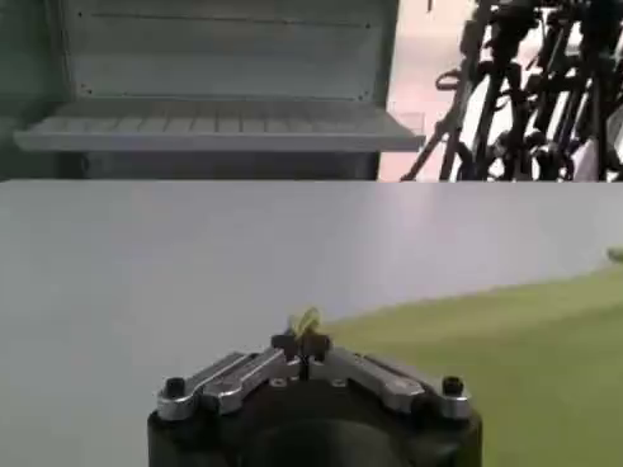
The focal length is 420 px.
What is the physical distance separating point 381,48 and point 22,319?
1200 millimetres

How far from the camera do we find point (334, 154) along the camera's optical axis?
51.91 inches

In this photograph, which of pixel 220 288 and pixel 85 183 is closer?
pixel 220 288

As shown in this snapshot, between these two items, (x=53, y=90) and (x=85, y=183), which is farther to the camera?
(x=53, y=90)

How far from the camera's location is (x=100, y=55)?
1088 millimetres

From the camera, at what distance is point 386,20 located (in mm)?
1201

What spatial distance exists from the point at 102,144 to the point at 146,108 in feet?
0.770

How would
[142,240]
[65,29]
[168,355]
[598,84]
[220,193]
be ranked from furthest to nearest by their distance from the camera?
[598,84]
[65,29]
[220,193]
[142,240]
[168,355]

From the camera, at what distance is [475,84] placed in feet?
3.918

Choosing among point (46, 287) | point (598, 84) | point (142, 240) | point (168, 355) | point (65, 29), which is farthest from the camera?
point (598, 84)

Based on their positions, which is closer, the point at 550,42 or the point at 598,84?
the point at 550,42

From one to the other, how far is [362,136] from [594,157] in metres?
0.842

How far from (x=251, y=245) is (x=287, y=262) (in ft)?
0.134

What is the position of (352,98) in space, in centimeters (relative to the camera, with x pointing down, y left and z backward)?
(-40.6, -11.9, -128.0)

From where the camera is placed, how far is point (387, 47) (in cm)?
122.9

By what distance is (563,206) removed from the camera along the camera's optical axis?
522mm

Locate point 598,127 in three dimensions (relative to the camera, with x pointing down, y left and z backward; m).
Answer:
(-0.307, -0.827, -1.287)

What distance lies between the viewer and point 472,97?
1234 mm

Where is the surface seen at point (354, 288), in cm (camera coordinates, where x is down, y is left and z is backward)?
(4.4, -3.3, -33.4)

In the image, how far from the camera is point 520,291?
1.109 ft

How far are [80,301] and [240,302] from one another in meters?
0.117

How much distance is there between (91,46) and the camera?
42.32 inches

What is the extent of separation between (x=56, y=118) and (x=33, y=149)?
0.418ft
